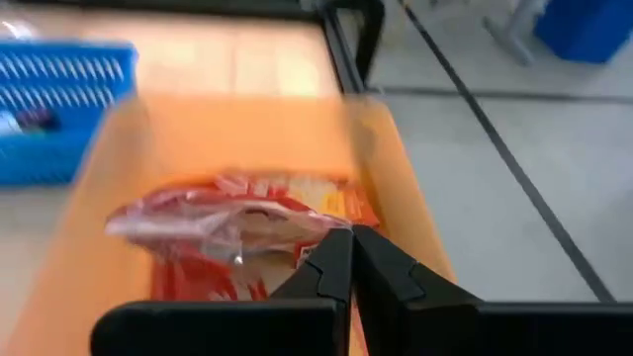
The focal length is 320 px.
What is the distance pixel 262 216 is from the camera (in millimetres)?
181

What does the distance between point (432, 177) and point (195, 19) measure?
128.8 cm

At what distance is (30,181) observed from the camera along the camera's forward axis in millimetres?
224

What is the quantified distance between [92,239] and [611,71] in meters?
3.468

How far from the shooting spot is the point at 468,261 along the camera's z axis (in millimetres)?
1215

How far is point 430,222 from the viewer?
0.170 meters

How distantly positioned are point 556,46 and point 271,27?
2765 mm

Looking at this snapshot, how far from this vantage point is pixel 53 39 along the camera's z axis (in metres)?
0.360

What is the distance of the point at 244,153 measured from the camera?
237mm

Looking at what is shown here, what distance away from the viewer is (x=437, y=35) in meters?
2.557

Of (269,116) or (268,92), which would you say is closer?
(269,116)

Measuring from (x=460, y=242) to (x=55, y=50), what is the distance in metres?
1.325

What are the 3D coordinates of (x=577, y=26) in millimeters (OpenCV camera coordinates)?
(1788, -1061, 2186)

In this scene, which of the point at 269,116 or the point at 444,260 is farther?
the point at 269,116

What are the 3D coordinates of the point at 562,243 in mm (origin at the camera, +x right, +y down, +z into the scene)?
(1024, 268, 1327)

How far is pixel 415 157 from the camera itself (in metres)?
1.562

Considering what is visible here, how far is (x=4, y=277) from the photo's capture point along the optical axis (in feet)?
0.617

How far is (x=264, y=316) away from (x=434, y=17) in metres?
3.270

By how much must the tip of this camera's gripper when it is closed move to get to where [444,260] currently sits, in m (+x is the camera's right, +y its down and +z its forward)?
(0.052, 0.021, 0.048)

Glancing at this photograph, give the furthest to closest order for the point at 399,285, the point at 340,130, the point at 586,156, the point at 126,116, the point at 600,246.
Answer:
the point at 586,156, the point at 600,246, the point at 340,130, the point at 126,116, the point at 399,285

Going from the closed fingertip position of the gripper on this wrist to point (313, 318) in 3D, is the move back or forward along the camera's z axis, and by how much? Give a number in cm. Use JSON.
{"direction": "back", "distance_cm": 7.4}

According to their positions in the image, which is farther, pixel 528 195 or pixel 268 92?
pixel 528 195

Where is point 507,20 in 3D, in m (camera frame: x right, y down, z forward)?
(1.659, -1.395, 2.767)

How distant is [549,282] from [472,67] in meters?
1.604

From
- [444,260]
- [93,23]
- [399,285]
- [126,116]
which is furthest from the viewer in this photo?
[93,23]

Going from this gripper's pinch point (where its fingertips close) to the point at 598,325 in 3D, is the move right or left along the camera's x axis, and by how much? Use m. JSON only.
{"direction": "right", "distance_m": 0.020}

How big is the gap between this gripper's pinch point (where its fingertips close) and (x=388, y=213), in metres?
0.111
